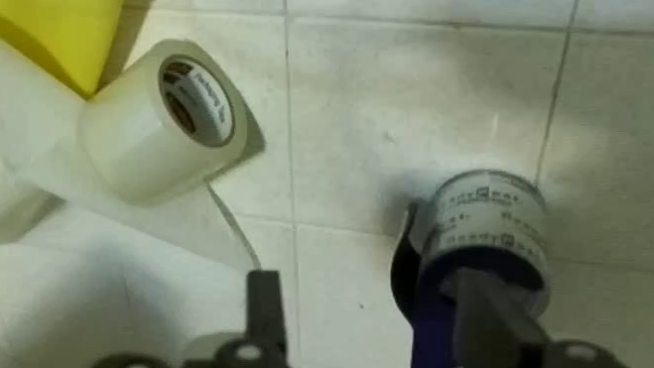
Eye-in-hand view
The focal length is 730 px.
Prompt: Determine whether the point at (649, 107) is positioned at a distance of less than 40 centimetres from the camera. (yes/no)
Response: yes

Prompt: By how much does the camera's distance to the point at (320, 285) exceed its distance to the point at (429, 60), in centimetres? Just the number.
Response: 8.6

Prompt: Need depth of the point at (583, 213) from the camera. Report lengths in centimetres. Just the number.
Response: 33.1

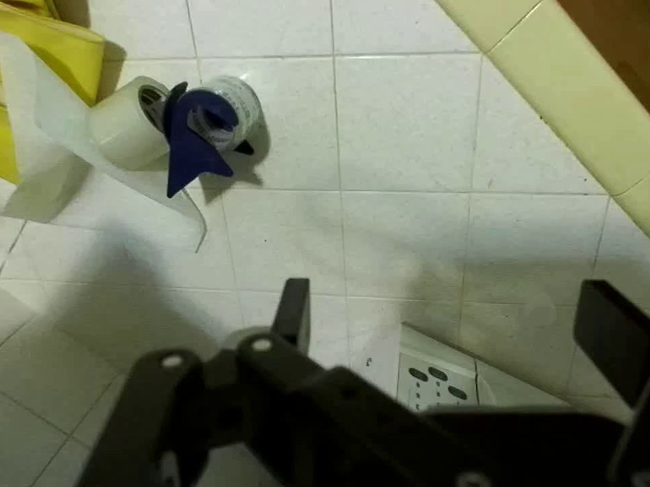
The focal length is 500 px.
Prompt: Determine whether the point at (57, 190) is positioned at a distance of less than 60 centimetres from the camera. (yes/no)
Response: yes

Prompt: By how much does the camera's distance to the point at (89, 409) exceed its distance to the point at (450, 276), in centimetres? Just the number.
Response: 8.9

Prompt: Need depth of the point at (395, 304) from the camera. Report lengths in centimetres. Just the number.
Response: 47.4

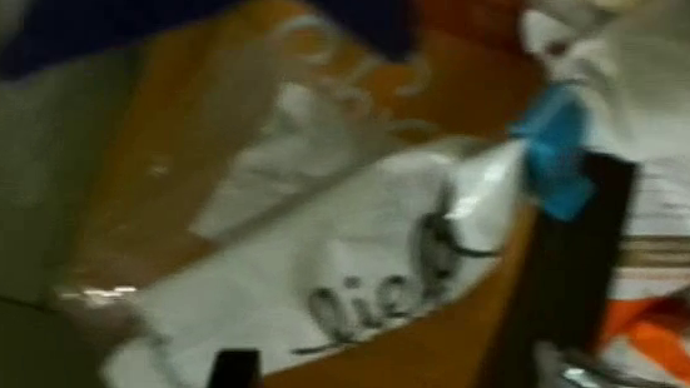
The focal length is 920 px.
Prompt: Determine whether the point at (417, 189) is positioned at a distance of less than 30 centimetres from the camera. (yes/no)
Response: yes

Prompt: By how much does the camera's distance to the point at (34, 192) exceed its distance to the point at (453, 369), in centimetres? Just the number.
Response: 15.2

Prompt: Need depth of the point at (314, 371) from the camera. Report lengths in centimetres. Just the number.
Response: 27.5

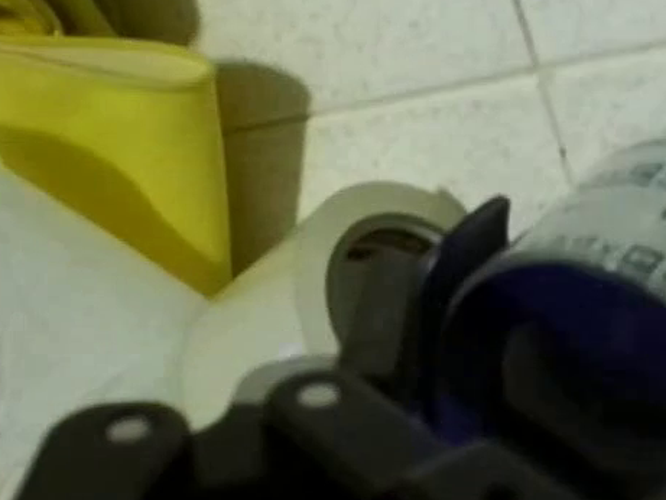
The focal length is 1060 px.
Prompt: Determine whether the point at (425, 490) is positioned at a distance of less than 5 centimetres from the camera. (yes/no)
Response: no

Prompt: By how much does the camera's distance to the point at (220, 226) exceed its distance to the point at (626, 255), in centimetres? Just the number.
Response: 9.9

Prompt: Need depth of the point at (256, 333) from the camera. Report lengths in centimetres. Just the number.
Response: 20.1

